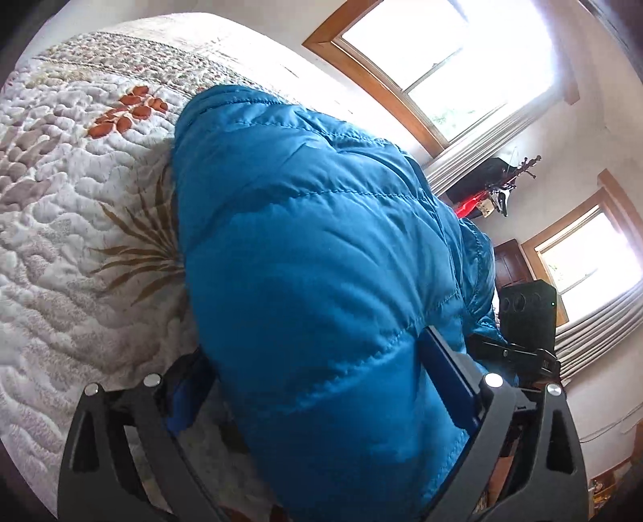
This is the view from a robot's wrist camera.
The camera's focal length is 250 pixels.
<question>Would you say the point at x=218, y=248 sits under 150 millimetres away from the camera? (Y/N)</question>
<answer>Y</answer>
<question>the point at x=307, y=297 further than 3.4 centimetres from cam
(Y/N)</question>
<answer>Y</answer>
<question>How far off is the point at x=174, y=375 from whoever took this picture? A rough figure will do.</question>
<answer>7 centimetres</answer>
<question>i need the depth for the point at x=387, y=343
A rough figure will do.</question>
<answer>8 centimetres</answer>
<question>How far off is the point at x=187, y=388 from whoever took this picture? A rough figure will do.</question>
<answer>7 centimetres</answer>
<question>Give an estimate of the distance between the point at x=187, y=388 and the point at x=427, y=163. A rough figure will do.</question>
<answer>231 centimetres</answer>
